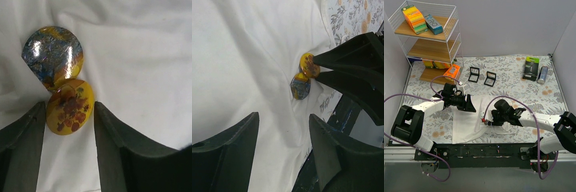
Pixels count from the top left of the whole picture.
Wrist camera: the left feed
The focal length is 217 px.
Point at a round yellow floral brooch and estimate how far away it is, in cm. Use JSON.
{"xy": [70, 108], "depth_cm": 15.2}
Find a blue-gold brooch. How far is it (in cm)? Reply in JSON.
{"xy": [53, 54], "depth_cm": 14.5}
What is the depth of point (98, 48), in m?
0.162
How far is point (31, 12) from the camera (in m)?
0.144
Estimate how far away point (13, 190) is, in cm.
6.8
